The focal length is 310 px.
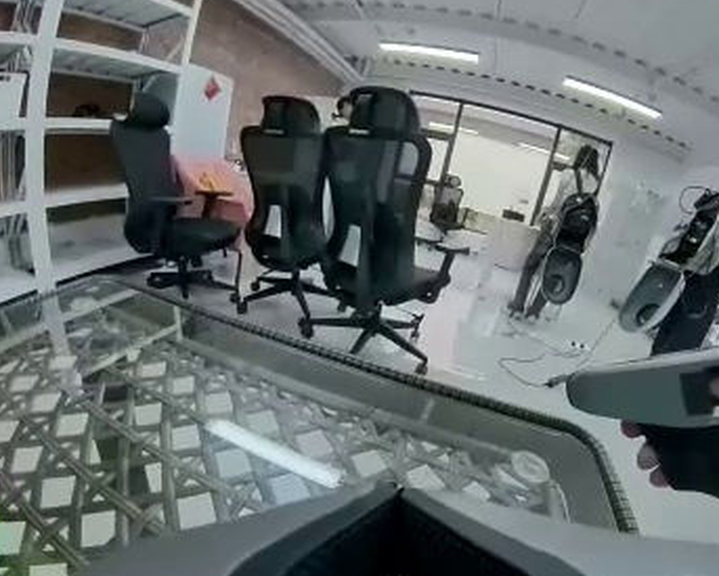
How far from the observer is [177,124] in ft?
6.77

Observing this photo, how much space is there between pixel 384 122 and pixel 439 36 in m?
3.80

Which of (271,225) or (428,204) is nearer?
(271,225)

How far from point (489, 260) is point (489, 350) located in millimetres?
1400

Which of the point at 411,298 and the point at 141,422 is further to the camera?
the point at 411,298

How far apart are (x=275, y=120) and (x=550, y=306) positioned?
2830 millimetres

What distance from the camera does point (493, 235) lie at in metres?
2.95

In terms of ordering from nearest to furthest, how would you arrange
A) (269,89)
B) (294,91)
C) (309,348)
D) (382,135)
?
1. (309,348)
2. (382,135)
3. (269,89)
4. (294,91)

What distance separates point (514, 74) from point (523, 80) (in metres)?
0.23

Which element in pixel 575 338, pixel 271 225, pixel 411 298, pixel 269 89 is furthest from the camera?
pixel 269 89

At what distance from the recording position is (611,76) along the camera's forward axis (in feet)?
9.21

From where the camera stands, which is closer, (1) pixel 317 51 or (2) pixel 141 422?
(2) pixel 141 422

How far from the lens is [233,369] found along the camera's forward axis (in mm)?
264

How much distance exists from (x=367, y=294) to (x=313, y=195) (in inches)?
24.31

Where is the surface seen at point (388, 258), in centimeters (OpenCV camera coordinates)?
(11.5, -11.8, 125.1)

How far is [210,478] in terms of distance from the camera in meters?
0.17

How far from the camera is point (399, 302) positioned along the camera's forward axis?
132.5 centimetres

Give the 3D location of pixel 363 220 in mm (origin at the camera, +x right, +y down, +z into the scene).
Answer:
(15, -262, 1235)

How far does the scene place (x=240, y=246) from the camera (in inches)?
86.14

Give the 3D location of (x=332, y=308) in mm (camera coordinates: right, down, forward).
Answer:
(-177, 133, 2037)

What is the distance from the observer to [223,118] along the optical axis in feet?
8.14

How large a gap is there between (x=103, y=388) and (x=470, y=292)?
3179mm

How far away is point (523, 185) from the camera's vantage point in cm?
480.8
